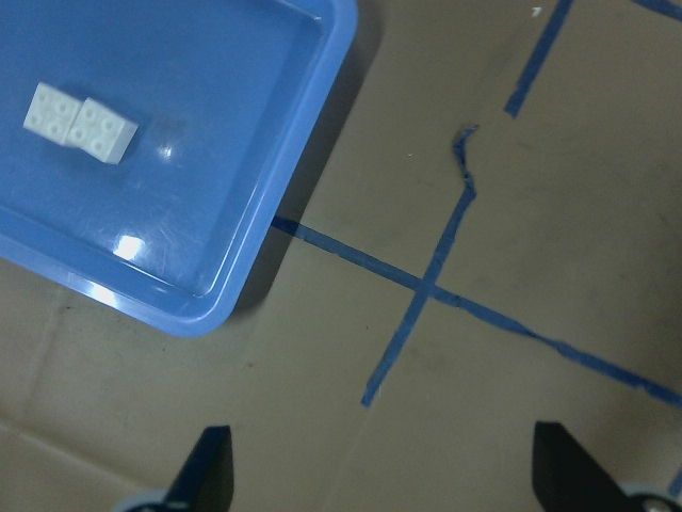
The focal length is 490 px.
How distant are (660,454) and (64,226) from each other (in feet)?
1.562

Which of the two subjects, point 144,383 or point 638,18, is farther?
point 144,383

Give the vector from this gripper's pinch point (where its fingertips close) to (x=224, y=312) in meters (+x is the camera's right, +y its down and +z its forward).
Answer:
(-0.095, -0.019, 0.177)

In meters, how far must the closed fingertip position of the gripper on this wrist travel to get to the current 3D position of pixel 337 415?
0.224

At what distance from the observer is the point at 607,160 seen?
340mm

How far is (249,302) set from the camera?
1.207 feet

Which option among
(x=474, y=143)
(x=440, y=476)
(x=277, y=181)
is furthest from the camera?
(x=440, y=476)

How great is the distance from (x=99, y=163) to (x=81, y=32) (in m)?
0.094

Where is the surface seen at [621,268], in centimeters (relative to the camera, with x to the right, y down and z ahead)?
(19.4, 1.1, 34.8)

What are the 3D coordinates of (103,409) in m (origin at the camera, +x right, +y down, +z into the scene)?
(-0.191, 0.123, 0.386)

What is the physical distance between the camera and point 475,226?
1.153 ft

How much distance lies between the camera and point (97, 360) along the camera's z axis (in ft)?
1.251

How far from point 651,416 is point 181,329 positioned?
0.345m

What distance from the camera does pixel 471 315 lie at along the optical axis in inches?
14.13

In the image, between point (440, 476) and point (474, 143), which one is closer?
point (474, 143)

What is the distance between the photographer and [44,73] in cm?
35.9

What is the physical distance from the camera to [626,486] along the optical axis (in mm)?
367

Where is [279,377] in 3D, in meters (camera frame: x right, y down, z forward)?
(-0.051, 0.094, 0.373)

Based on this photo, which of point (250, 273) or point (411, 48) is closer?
point (411, 48)

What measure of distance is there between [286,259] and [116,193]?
0.135 meters

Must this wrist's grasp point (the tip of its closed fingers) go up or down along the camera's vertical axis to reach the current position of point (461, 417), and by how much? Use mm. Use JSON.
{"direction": "down", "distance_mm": 63}

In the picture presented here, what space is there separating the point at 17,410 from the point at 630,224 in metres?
0.486

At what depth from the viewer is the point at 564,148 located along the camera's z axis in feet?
1.119

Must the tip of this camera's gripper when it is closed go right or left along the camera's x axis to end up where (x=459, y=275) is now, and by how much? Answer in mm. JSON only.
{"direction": "right", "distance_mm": 70}

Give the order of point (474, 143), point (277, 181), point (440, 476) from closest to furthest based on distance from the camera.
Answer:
point (277, 181), point (474, 143), point (440, 476)

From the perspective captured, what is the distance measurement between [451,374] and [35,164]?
0.347 meters

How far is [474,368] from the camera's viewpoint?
14.30 inches
